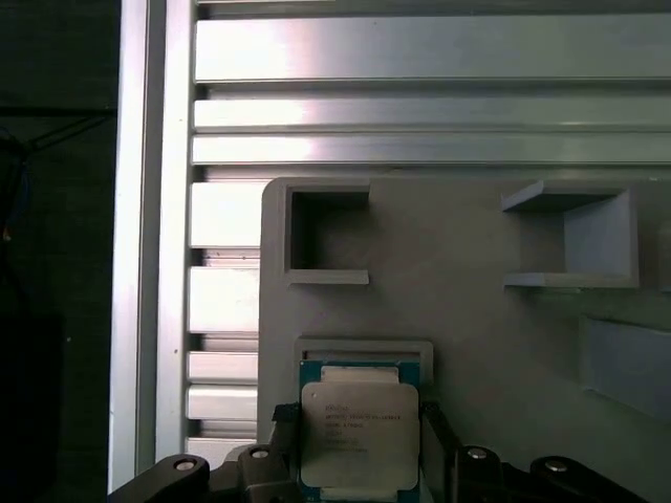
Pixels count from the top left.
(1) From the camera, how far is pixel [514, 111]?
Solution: About 19.4 cm.
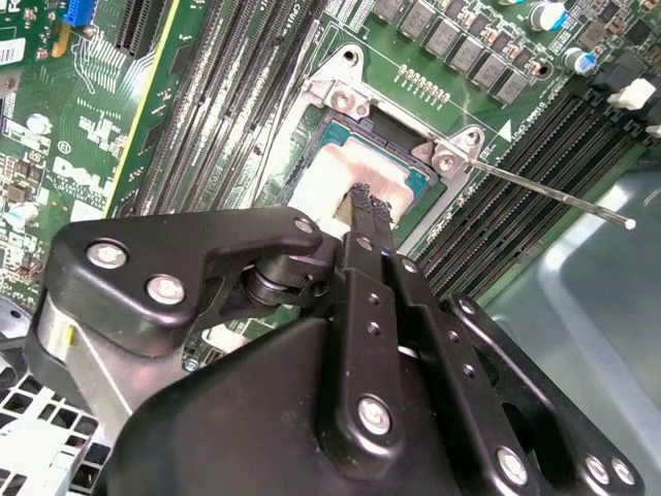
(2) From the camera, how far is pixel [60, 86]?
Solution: About 15.2 cm.
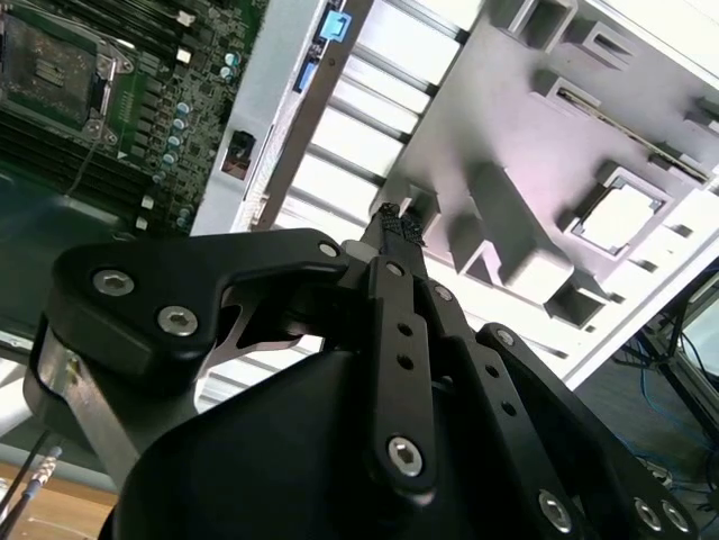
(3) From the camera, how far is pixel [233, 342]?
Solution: About 9.9 cm.
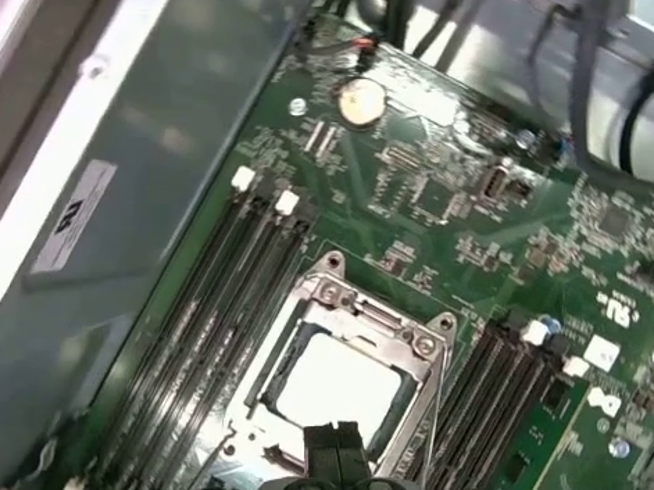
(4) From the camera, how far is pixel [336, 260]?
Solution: About 24.2 cm.
